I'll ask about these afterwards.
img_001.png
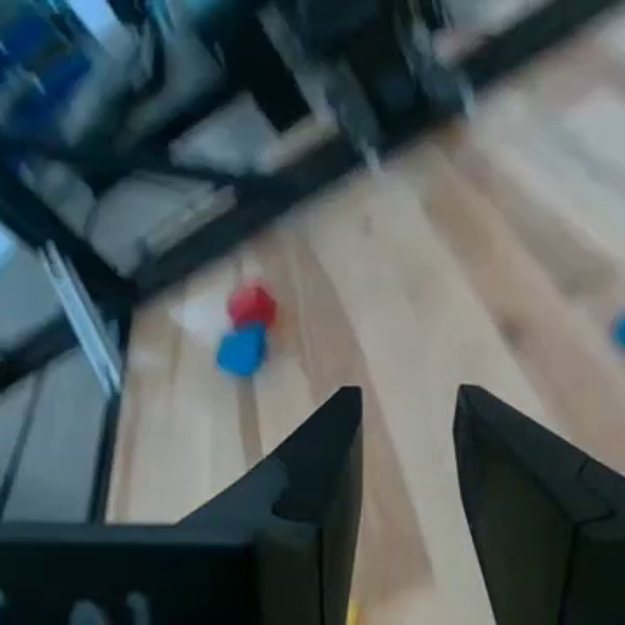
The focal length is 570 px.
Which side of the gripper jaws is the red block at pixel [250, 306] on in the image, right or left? left
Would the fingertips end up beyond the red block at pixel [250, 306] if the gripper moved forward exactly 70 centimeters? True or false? true
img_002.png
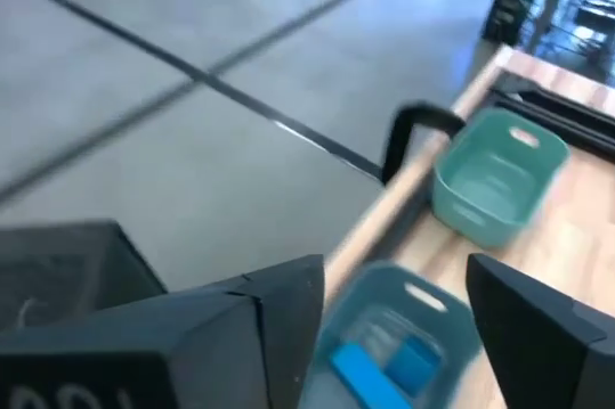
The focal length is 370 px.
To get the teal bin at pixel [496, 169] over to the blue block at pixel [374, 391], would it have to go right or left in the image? left
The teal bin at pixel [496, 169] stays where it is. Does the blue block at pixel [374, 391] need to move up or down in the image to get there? up
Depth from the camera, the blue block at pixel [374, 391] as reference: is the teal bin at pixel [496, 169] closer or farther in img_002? farther
